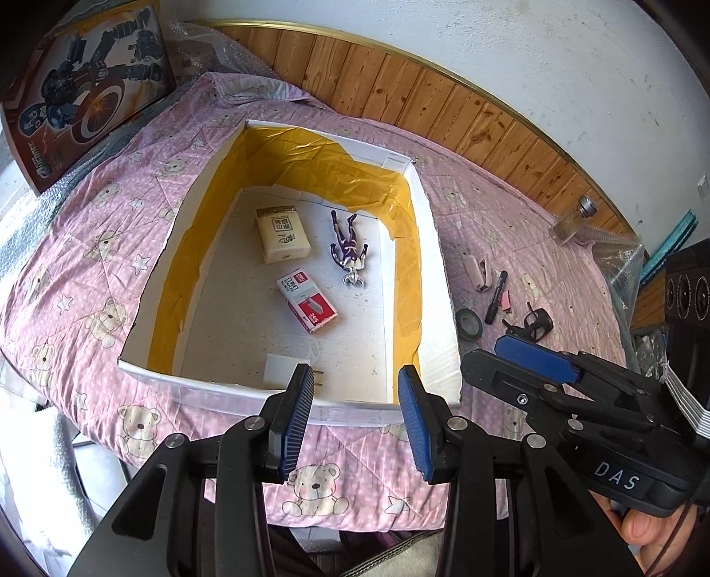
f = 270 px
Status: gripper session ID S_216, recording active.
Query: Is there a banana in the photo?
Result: No, there is no banana in view.
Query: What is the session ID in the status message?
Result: The session ID is S_216.
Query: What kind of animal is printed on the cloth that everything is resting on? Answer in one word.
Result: Bear
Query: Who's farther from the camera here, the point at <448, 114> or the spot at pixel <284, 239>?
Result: The point at <448, 114>.
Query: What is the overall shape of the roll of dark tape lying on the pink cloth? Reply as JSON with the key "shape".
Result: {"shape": "ring"}
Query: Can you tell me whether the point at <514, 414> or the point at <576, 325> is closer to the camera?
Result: The point at <514, 414>.
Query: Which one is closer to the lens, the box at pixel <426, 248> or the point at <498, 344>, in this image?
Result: The point at <498, 344>.
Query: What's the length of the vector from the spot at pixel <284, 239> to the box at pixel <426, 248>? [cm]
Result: Approximately 16.1 centimeters.
